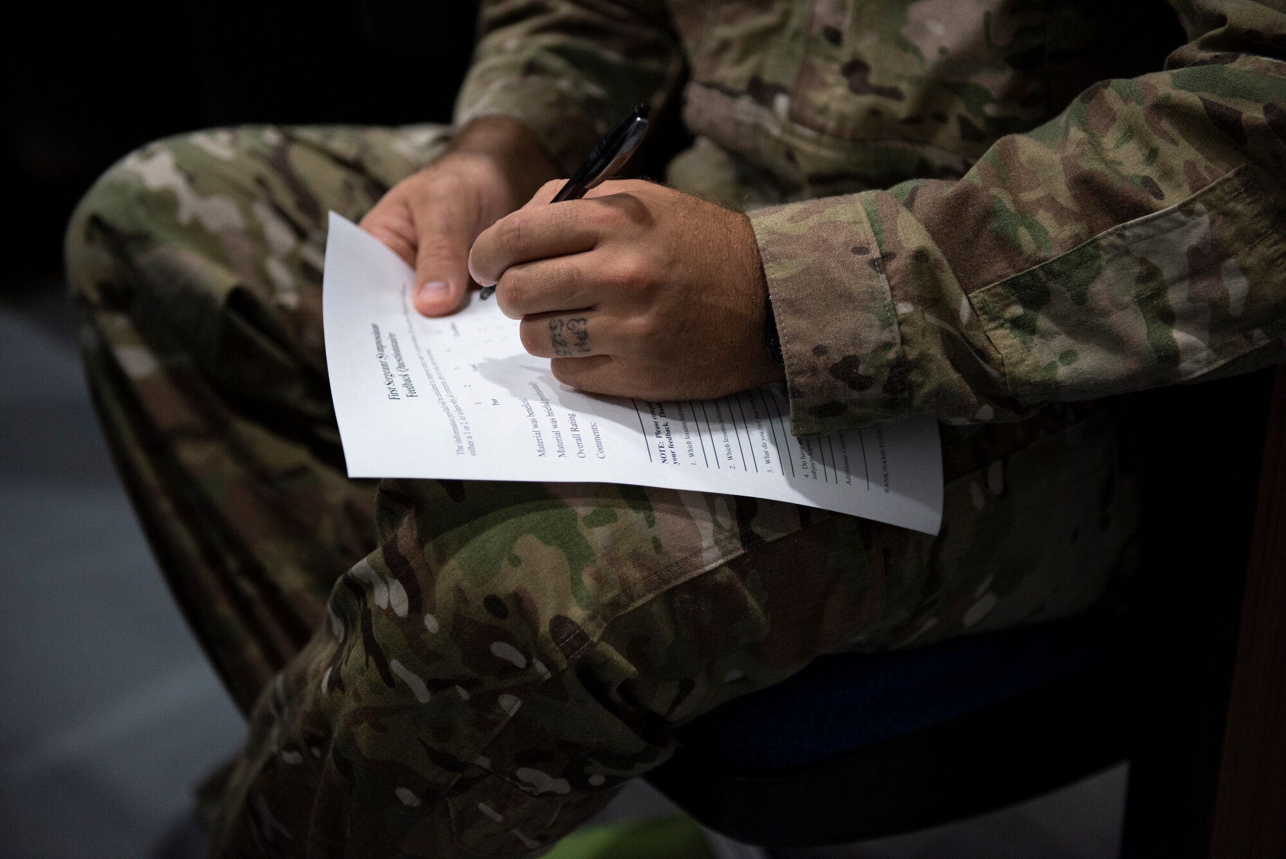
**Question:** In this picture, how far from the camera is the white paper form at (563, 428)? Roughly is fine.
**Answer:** 50 centimeters

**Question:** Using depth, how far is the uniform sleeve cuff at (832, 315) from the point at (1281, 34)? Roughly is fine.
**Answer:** 21 centimeters

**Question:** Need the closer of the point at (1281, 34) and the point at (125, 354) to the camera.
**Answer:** The point at (1281, 34)

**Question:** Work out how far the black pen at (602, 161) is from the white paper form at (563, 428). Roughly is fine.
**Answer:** 12 centimeters

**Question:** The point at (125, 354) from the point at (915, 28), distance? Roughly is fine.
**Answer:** 50 centimeters

